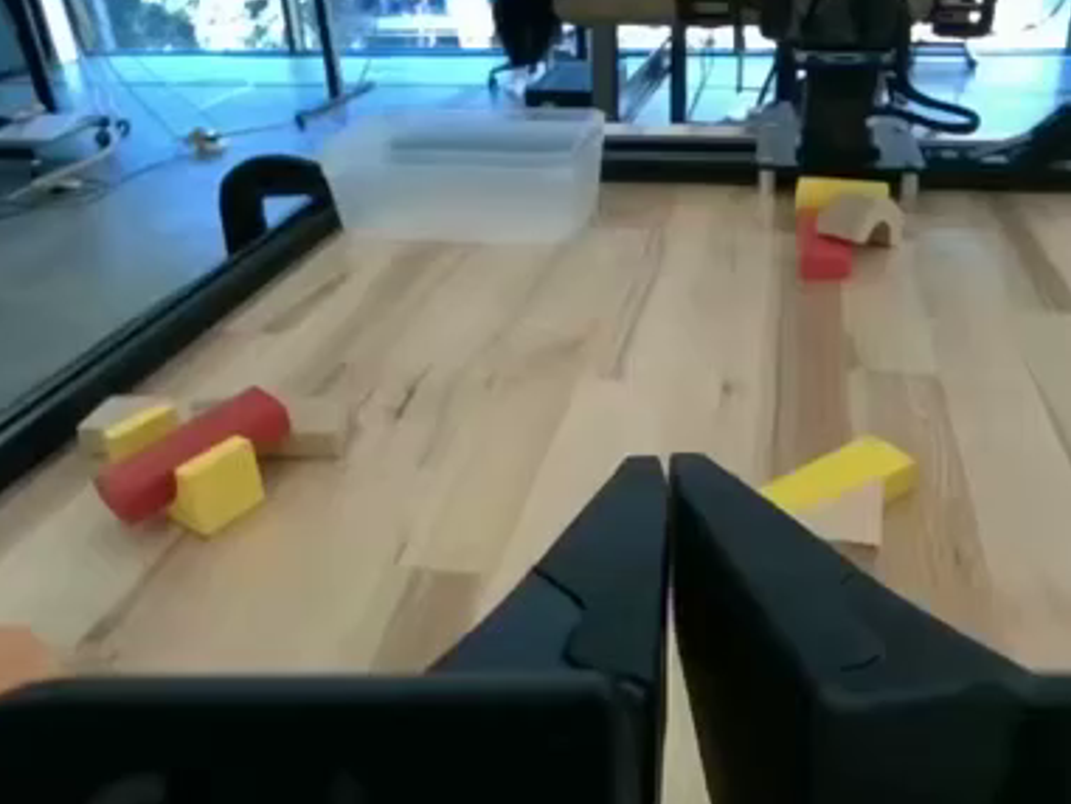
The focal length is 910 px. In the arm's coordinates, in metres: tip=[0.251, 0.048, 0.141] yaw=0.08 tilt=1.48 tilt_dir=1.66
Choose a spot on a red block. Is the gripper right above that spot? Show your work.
Red block: at (136, 484)
Where the gripper would land: below the picture
Offset right in the picture ≈ -0.189 m
Offset up in the picture ≈ 0.204 m
Picture right, in the arm's axes = (cos(yaw), sin(yaw)) = (cos(0.08), sin(0.08)) = (0.997, 0.080)
Picture up, in the arm's axes = (-sin(yaw), cos(yaw)) = (-0.080, 0.997)
Move = offset right * picture right + offset up * picture up = -0.189 * (0.997, 0.080) + 0.204 * (-0.080, 0.997) = (-0.205, 0.188) m
Goal = tip + move = (0.251, 0.048) + (-0.205, 0.188) = (0.046, 0.236) m
Distance to move = sqrt((-0.205)^2 + 0.188^2) = 0.278 m
Lined up (within 0.02 m)? 0.278 >= 0.02, so no
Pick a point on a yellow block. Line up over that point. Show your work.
Yellow block: at (217, 479)
Where the gripper would land: below the picture
Offset right in the picture ≈ -0.159 m
Offset up in the picture ≈ 0.209 m
Picture right, in the arm's axes = (cos(yaw), sin(yaw)) = (cos(0.08), sin(0.08)) = (0.997, 0.080)
Picture up, in the arm's axes = (-sin(yaw), cos(yaw)) = (-0.080, 0.997)
Move = offset right * picture right + offset up * picture up = -0.159 * (0.997, 0.080) + 0.209 * (-0.080, 0.997) = (-0.175, 0.196) m
Goal = tip + move = (0.251, 0.048) + (-0.175, 0.196) = (0.076, 0.244) m
Distance to move = sqrt((-0.175)^2 + 0.196^2) = 0.263 m
Lined up before moving (within 0.02 m)? 0.263 >= 0.02, so no
